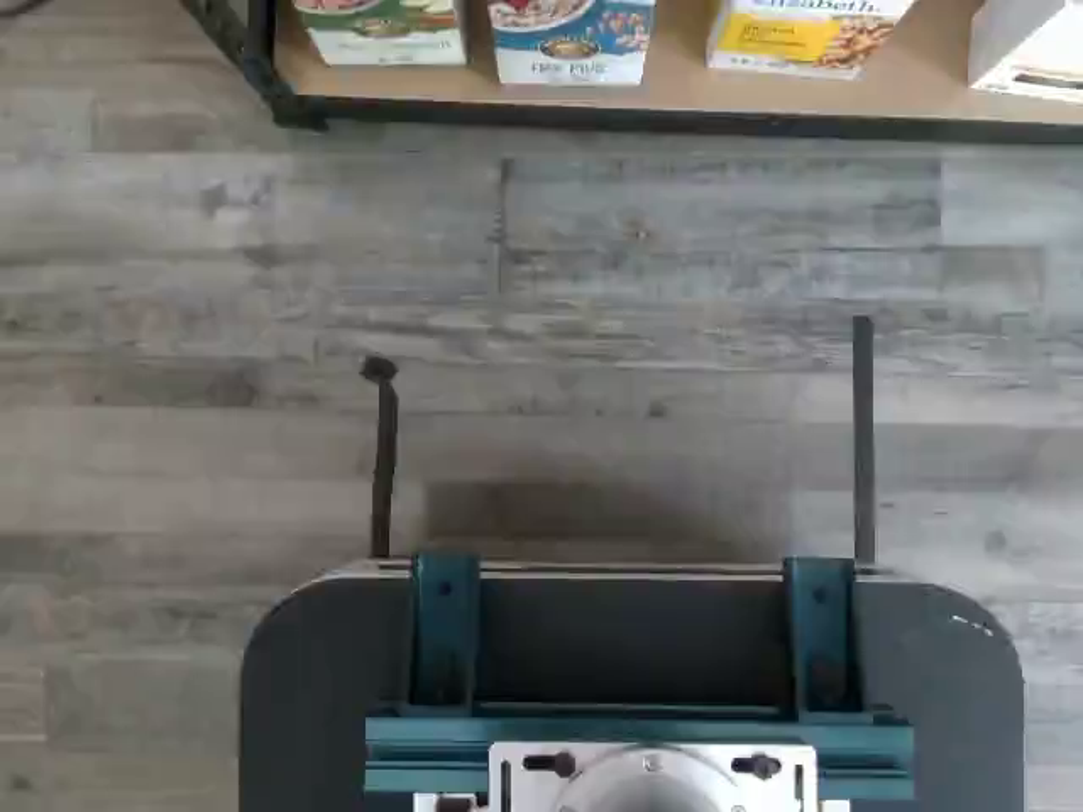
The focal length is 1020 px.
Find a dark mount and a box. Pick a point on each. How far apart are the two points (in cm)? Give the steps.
Dark mount: pixel (635, 679), depth ≈ 66.3 cm
Box: pixel (571, 38), depth ≈ 81.2 cm
Difference across the image ≈ 47.3 cm
Depth difference = 81.2 - 66.3 = 14.9 cm
Straight-line distance = sqrt(difference across the image^2 + depth difference^2) = sqrt(47.3^2 + 14.9^2) = 49.6 cm
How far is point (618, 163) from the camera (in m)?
0.992
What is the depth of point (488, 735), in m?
0.603
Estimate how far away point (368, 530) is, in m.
1.000
